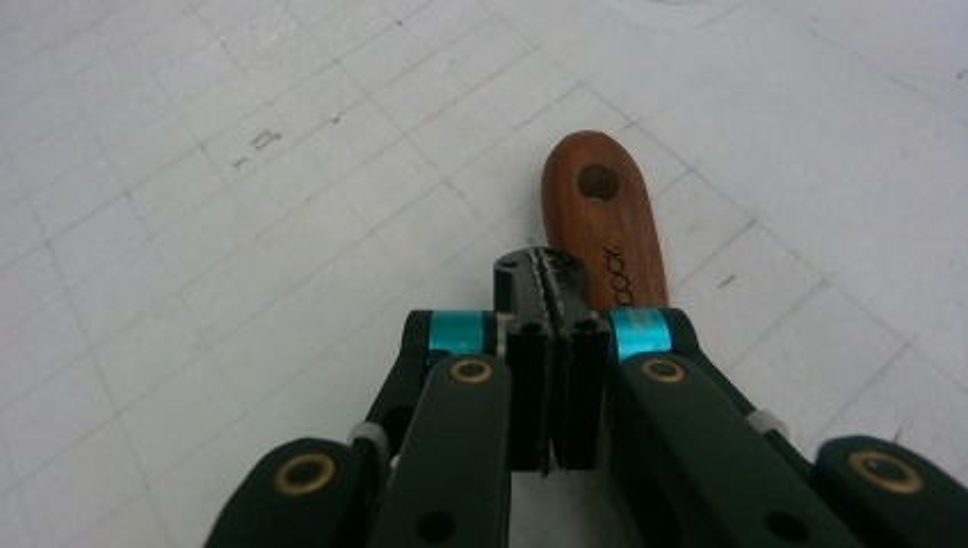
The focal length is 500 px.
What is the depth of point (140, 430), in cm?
11.0
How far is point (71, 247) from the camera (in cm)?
13.3
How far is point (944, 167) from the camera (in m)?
0.115
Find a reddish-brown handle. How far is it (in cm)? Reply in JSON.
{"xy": [599, 222], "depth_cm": 10.4}
